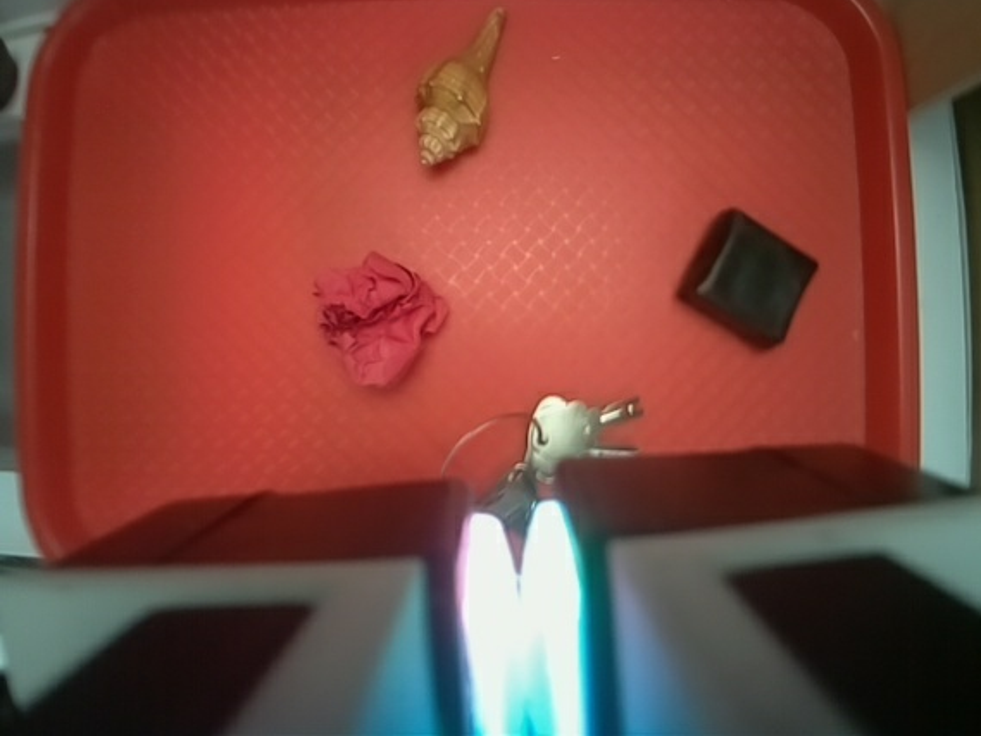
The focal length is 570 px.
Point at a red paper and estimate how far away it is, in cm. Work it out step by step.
Position in the image: (376, 309)
Endpoints: (326, 272), (415, 355)
Apparent span = sqrt((415 - 326)^2 + (355 - 272)^2) = 122 px
True span: about 5.1 cm
Distance = focal length * true span / apparent span = 570 * 5.1 / 122 = 23.8 cm
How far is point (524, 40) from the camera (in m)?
0.247
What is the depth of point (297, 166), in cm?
24.4
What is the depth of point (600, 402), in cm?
24.7
